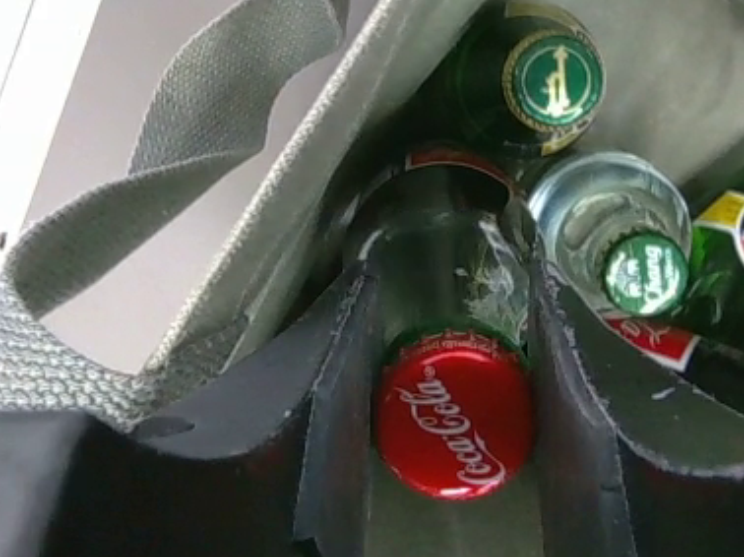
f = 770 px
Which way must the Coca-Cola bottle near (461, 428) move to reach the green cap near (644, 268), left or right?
right

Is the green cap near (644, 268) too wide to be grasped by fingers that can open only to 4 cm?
no

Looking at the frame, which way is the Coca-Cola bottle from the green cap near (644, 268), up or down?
down

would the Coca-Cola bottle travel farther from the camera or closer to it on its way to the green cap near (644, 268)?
farther

